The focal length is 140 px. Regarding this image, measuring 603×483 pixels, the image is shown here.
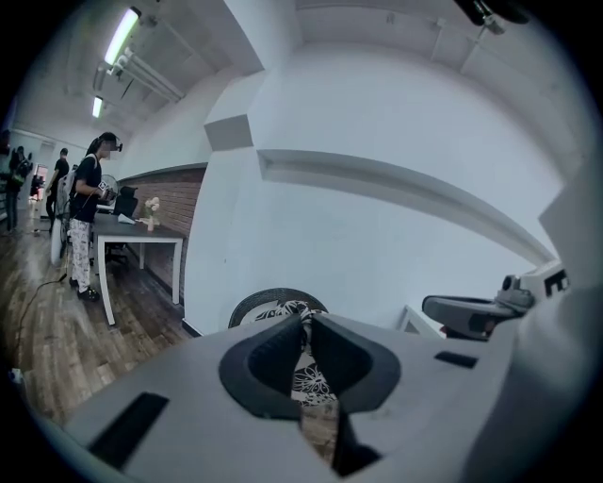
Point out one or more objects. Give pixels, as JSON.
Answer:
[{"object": "printed cloth", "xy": [308, 373]}]

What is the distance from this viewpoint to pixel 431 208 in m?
0.69

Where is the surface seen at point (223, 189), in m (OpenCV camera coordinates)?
(-0.510, -0.333, 0.812)

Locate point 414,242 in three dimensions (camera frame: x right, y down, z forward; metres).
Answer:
(0.657, 0.012, 0.719)

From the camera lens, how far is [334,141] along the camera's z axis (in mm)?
678

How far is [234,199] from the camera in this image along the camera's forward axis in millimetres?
788

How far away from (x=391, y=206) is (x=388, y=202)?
0.03m

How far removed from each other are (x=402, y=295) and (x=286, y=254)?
0.76 metres

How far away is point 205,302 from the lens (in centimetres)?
83.2

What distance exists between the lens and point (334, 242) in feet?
2.71

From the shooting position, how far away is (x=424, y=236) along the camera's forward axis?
0.70 metres

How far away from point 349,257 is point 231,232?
0.71 meters

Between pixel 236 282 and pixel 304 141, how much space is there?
3.285 ft

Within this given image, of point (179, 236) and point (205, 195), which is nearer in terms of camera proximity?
point (205, 195)

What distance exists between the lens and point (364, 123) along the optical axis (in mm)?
640

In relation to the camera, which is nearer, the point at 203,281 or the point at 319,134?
the point at 319,134

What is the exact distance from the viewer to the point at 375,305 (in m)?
0.76
